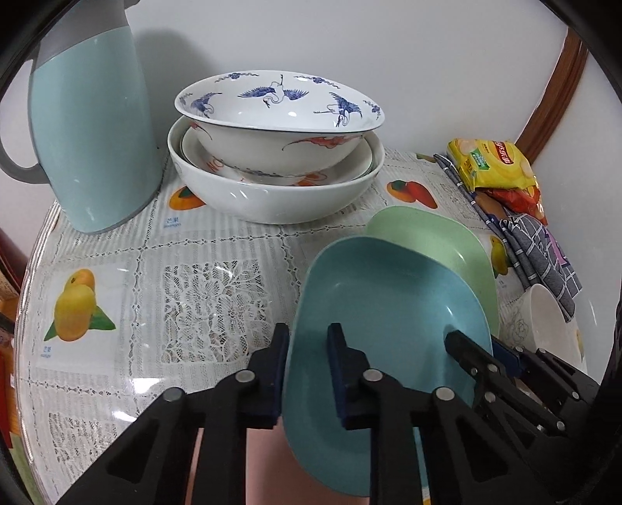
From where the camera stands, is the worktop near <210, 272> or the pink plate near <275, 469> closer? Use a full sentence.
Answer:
Looking at the worktop near <210, 272> and the pink plate near <275, 469>, what sits nearer the lens is the pink plate.
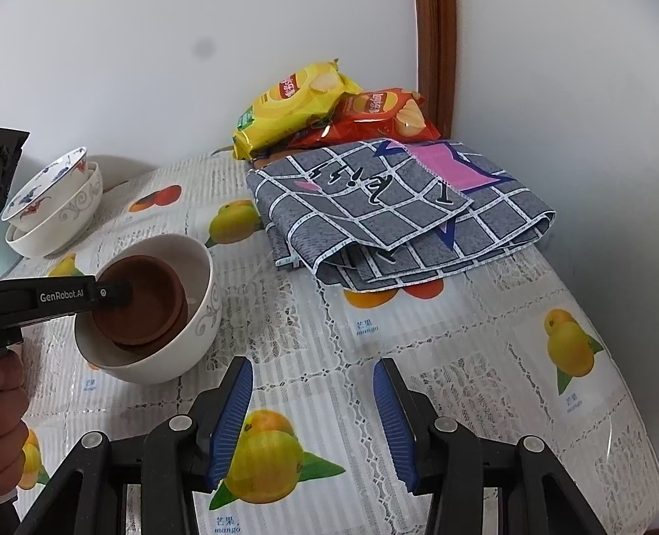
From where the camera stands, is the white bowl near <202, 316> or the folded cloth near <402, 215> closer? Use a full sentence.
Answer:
Looking at the white bowl near <202, 316> and the folded cloth near <402, 215>, what sits nearer the lens is the white bowl.
